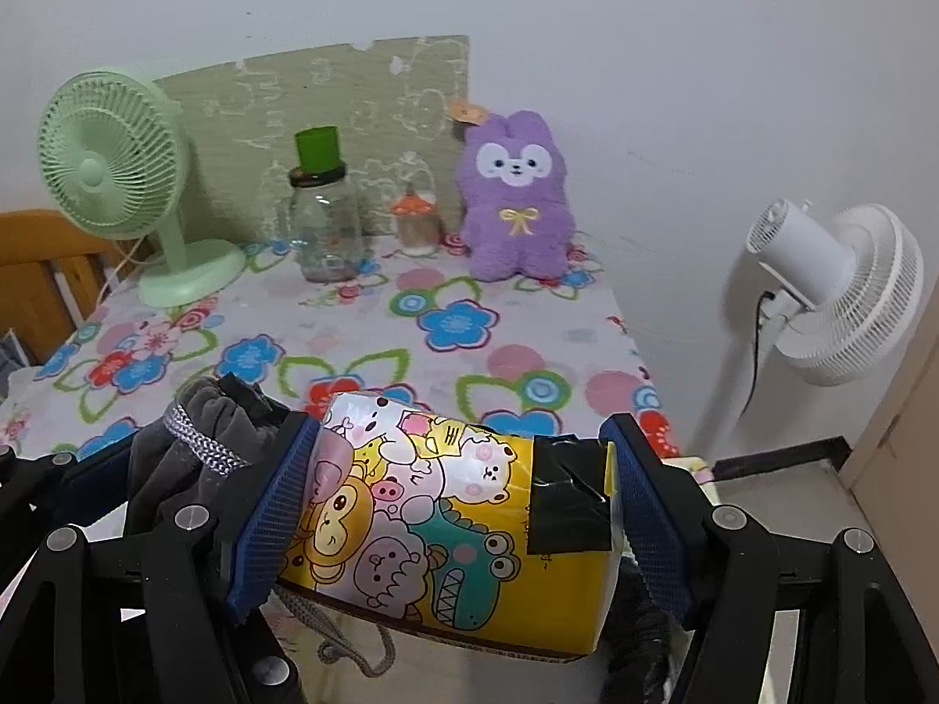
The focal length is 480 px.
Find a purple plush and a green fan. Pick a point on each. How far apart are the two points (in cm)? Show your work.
Purple plush: pixel (510, 175), depth ~ 55.3 cm
Green fan: pixel (114, 157), depth ~ 40.8 cm
Offset in the image plane ~ 43.3 cm
Depth offset = 55.3 - 40.8 = 14.5 cm
Straight-line distance = sqrt(offset in the image plane**2 + depth offset**2) = sqrt(43.3**2 + 14.5**2) = 45.7 cm
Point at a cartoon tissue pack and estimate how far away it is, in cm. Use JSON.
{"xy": [423, 520], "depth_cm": 9.1}
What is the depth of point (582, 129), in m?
0.621
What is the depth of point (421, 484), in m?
0.098
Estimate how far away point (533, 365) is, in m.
0.439
